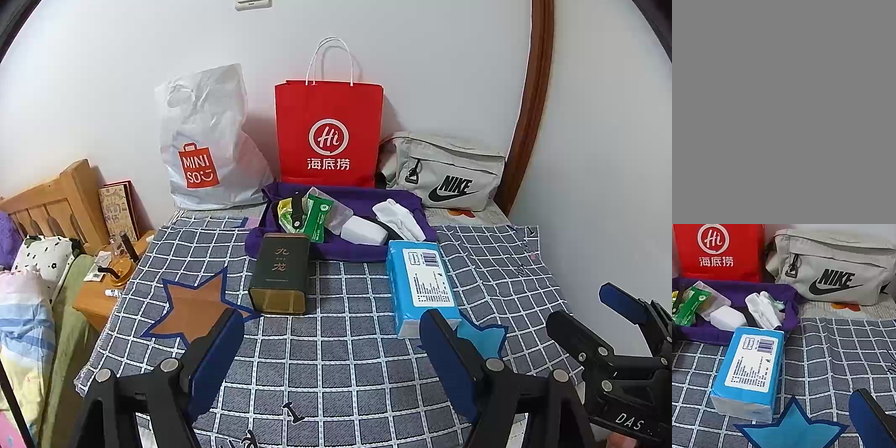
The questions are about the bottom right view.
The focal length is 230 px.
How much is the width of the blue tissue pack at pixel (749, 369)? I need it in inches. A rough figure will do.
Approx. 4 in
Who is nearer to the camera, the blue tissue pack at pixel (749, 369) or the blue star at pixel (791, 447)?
The blue star
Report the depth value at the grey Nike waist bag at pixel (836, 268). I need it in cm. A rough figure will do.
Approx. 54 cm
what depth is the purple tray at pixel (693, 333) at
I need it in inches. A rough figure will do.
Approx. 18 in
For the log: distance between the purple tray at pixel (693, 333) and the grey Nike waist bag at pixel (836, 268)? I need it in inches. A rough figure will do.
Approx. 15 in
